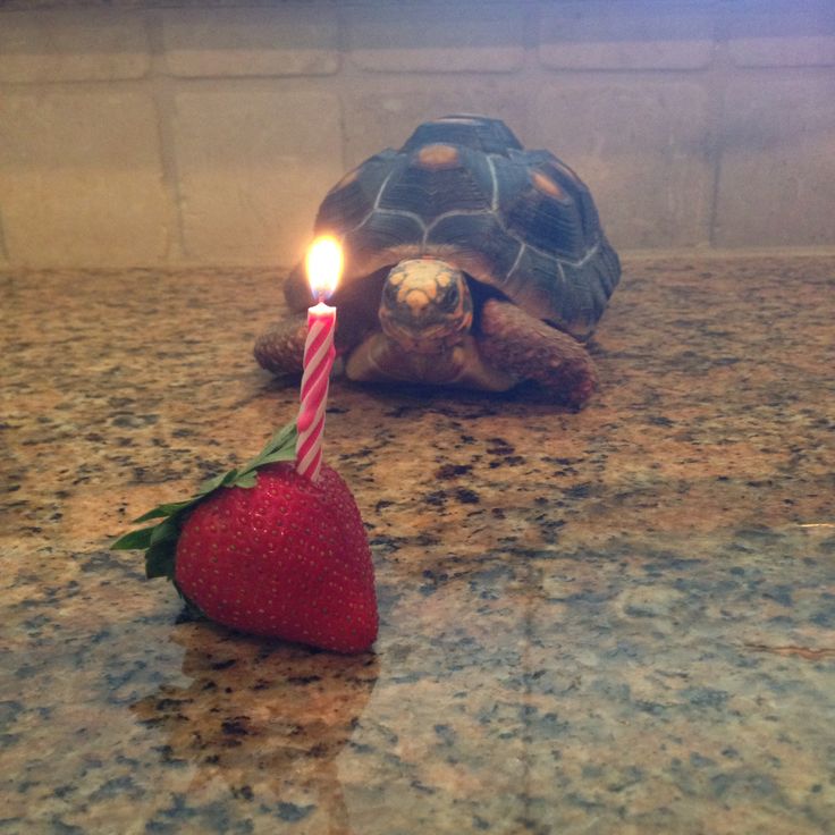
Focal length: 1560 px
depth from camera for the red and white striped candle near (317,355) 31.2 centimeters
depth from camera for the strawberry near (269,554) 31.1 centimeters
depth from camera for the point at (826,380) 45.2 centimeters
